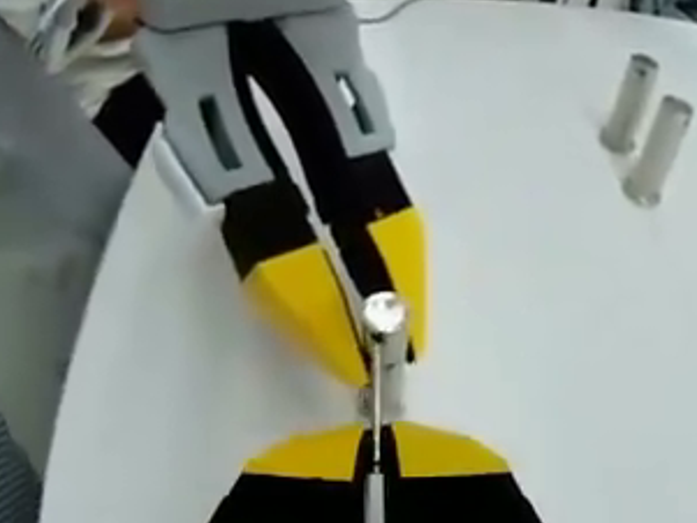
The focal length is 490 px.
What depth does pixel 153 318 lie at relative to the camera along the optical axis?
0.209 metres

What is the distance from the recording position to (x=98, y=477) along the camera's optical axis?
159mm

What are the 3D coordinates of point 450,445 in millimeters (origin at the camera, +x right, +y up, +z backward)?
(22, -41, -103)

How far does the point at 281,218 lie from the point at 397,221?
0.038 meters

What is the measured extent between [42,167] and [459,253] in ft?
0.721

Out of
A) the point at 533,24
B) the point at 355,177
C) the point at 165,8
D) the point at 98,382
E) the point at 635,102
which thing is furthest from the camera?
the point at 533,24

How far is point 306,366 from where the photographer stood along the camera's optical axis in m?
0.194

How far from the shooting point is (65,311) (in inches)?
8.65

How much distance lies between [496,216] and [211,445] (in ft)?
0.574

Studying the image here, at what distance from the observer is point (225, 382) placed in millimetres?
189

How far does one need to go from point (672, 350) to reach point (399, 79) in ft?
0.847

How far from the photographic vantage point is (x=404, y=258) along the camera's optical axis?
155 millimetres

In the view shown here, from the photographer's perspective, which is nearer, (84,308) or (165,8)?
(165,8)

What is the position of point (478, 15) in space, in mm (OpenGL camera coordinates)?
(129, 243, -432)

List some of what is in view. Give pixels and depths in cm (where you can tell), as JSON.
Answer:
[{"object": "thin cotter pin", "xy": [380, 380]}, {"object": "held pin", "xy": [387, 315], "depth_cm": 13.5}]

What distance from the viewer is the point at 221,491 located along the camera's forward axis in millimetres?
159

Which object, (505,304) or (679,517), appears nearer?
(679,517)

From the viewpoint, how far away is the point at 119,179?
277 millimetres
